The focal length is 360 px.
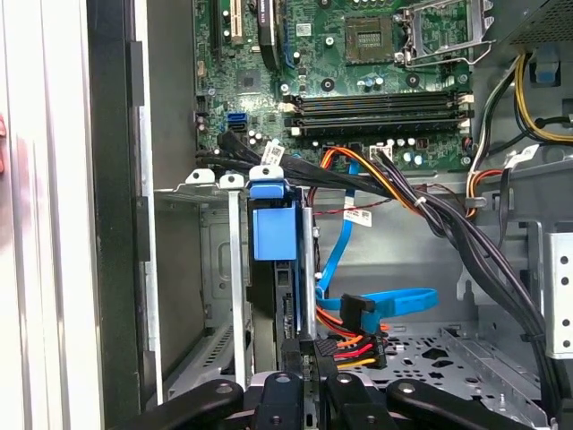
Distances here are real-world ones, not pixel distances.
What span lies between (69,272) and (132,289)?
0.776 feet

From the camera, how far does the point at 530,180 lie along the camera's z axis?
0.234 m

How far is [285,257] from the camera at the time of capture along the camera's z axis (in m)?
0.182

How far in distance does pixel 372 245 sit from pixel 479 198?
0.099 meters

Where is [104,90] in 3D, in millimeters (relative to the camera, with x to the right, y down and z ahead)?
(-87, -62, 169)

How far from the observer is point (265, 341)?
187 millimetres

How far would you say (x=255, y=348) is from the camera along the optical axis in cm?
18.8

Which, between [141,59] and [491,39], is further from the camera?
[491,39]

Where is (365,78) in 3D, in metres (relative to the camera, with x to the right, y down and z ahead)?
(0.073, -0.126, 0.318)

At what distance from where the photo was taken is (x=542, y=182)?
0.729 feet

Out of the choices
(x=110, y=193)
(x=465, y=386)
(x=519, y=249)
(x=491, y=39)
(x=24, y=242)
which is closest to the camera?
(x=110, y=193)

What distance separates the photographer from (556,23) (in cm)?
25.5

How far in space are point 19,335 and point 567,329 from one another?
0.455 metres

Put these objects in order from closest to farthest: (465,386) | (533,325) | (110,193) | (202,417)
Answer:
(202,417), (110,193), (533,325), (465,386)

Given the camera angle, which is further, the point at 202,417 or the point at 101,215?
the point at 101,215

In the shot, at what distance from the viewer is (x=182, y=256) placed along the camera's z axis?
0.279 meters

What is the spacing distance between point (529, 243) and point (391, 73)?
194 millimetres

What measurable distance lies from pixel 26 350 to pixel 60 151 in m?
0.206

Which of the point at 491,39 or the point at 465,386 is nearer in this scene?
the point at 465,386

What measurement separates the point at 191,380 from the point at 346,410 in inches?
5.84

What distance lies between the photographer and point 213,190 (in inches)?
7.80

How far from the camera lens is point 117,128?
0.555ft

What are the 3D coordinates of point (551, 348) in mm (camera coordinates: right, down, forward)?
(130, 63, 172)
